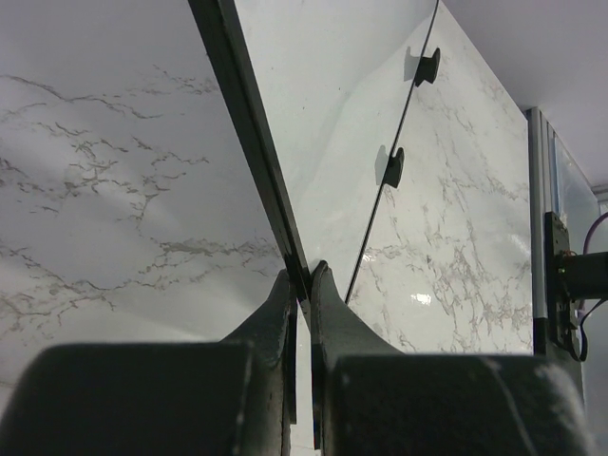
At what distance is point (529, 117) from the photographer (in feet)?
2.15

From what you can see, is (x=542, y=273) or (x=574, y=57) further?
(x=574, y=57)

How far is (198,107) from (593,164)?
2.721 ft

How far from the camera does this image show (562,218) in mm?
615

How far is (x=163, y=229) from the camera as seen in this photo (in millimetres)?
186

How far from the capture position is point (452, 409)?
0.102 ft

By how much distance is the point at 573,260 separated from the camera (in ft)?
1.68

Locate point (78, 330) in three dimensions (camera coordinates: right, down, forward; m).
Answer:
(-0.097, 0.042, 0.155)

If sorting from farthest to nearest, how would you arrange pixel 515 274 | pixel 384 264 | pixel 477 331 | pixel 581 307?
1. pixel 581 307
2. pixel 515 274
3. pixel 477 331
4. pixel 384 264

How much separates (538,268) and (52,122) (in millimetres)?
556

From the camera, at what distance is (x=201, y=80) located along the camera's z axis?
0.713ft

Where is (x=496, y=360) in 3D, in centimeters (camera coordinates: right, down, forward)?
(1.7, 1.2, 3.4)

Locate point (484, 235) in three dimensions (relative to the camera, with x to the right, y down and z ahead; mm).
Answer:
(197, 7, 419)

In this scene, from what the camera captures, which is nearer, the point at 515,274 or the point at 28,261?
the point at 28,261

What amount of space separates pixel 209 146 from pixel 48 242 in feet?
0.31

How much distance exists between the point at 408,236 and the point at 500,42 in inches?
17.30

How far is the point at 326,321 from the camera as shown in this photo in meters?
0.10

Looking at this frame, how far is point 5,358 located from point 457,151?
1.369 feet

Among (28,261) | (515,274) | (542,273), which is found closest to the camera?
(28,261)

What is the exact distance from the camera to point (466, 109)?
17.96 inches

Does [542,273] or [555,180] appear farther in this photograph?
[555,180]

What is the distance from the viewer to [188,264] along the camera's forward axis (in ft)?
0.63

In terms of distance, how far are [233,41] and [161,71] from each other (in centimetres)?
14.9
